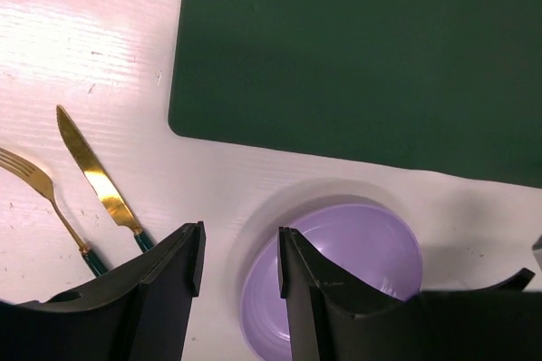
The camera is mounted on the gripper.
What is the lateral distance, with direction, from the gripper tips to the knife at pixel x=109, y=195?
Answer:
4.4 inches left
Is the fork at pixel x=20, y=167 positioned to the left or right of the gripper in this frame?
Answer:
Left
Approach-axis distance from fingertips to the knife at pixel x=109, y=195, please.
Answer:
4.0 inches
What's the forward offset of the fork at pixel x=20, y=167 from the fingertips along the tool axis?
Answer:
3.8 inches
